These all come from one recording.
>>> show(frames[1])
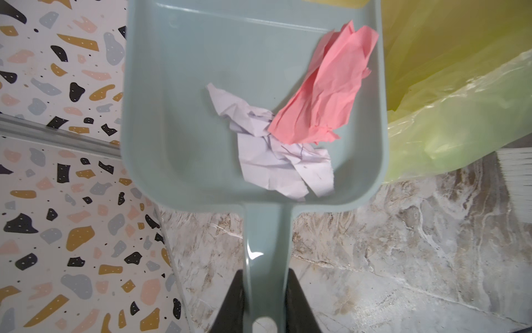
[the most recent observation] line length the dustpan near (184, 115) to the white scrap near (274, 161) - 5.6 cm.
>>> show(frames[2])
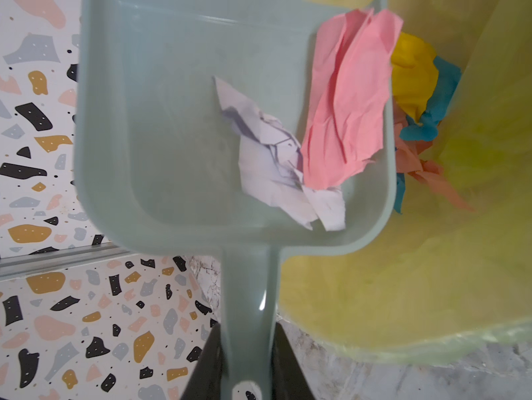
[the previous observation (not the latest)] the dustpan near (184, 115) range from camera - 10.4 cm.
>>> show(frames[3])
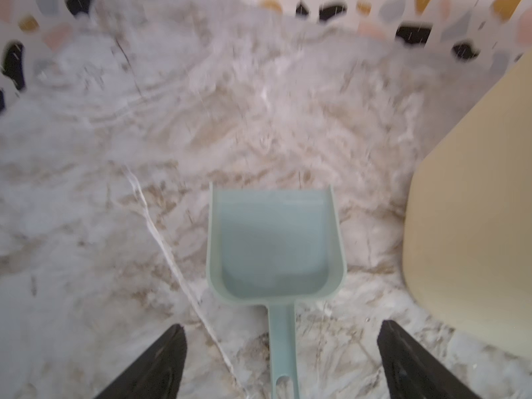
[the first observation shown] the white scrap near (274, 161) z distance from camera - 10.9 cm.
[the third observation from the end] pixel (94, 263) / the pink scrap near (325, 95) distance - 58.2 cm.
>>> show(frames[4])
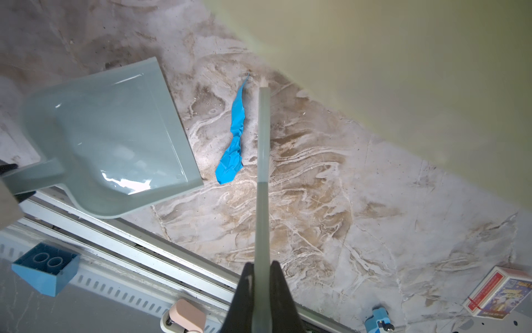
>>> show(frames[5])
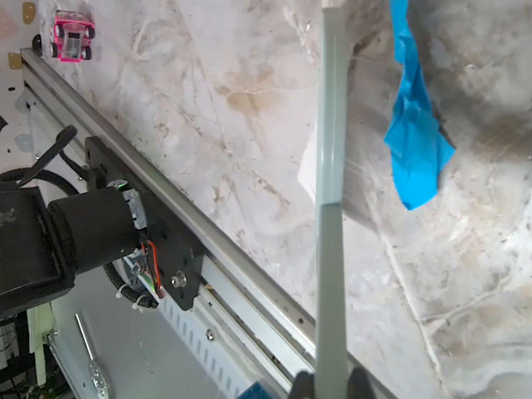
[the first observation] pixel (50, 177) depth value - 44.1 cm.
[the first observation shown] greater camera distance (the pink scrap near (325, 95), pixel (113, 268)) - Pixel (113, 268).
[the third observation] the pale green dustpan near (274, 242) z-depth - 22.2 cm.
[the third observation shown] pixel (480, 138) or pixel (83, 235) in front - Pixel (480, 138).
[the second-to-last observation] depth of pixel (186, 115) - 20.1 cm.
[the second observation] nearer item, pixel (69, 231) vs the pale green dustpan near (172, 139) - The pale green dustpan near (172, 139).
